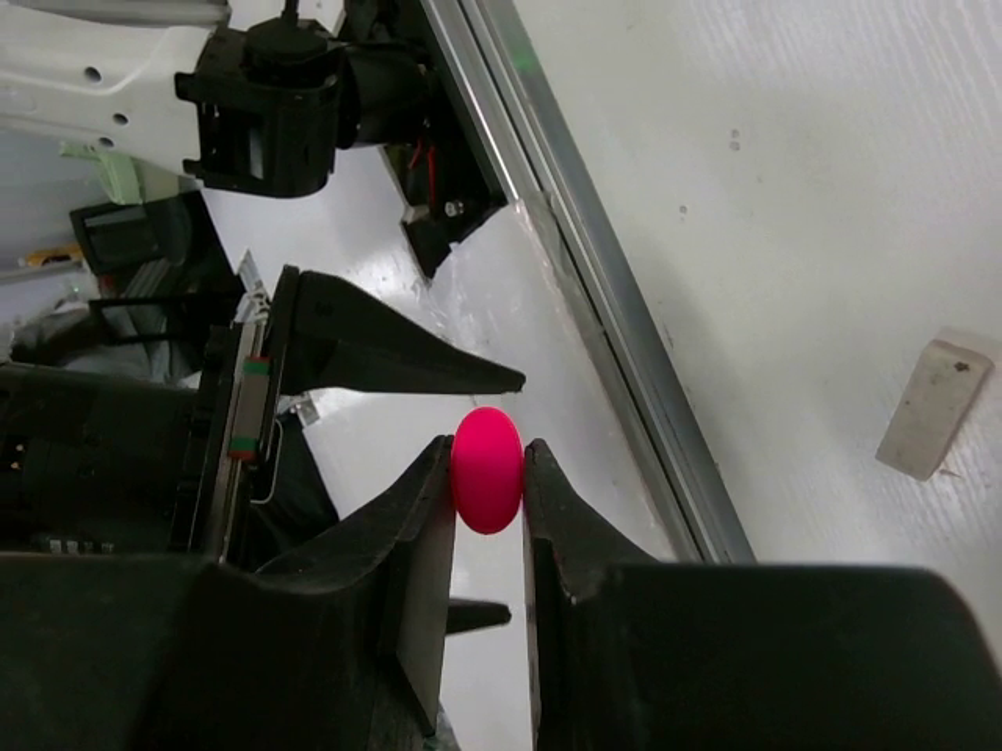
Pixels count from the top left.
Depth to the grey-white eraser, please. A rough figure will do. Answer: Roughly 22cm.
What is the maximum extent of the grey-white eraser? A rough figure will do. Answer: Roughly 5cm.
